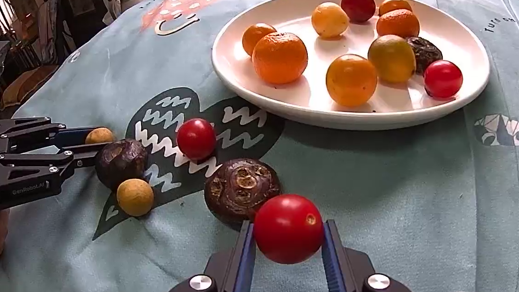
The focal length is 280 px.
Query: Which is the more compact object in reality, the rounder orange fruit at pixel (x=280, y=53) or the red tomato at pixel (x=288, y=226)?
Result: red tomato
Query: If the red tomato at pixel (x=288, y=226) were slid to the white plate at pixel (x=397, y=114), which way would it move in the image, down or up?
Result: up
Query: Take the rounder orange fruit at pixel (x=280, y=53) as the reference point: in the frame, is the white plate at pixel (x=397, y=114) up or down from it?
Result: down
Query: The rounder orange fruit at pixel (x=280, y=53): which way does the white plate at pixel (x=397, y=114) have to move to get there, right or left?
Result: left
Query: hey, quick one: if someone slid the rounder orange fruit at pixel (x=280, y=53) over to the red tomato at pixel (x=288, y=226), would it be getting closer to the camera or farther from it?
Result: closer
